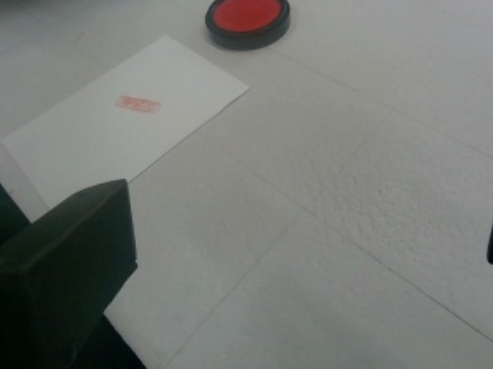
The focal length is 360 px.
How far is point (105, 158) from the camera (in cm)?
23.5
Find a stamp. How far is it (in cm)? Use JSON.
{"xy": [133, 103], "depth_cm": 26.1}
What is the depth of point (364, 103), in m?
0.239
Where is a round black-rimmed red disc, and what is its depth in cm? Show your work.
Pixel: (247, 17)
Endpoints: (205, 17), (288, 17)
Span in the image = 288 - 205 = 83 px
Real span ≈ 6.8 cm
Depth = focal length * real span / span in the image = 360 * 6.8 / 83 = 29.5 cm
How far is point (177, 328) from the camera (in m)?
0.172
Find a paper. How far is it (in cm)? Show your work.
Pixel: (91, 143)
Endpoints: (32, 182), (213, 65)
Span in the image = sqrt((213 - 32)^2 + (182 - 65)^2) = 216 px
Real span ≈ 14.7 cm
Depth = focal length * real span / span in the image = 360 * 14.7 / 216 = 24.5 cm
